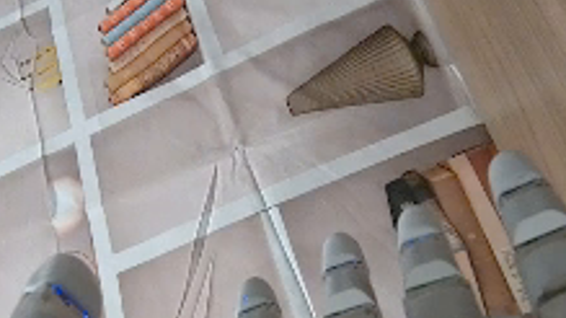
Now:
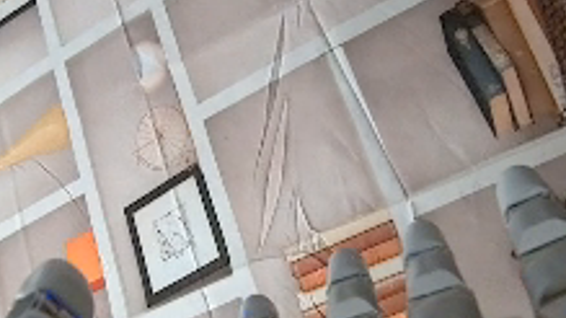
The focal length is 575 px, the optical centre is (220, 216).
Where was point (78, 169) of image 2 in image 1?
out of view
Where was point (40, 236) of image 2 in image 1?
out of view
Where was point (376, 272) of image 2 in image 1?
out of view
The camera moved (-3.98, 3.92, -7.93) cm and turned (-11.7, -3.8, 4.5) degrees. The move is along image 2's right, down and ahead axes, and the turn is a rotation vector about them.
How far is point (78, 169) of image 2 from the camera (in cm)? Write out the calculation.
Match in image 1: out of view, so can't triangulate
Depth by eye ≈ 64.6 cm
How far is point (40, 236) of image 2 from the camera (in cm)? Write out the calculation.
Match in image 1: out of view, so can't triangulate
Depth by eye ≈ 65.0 cm
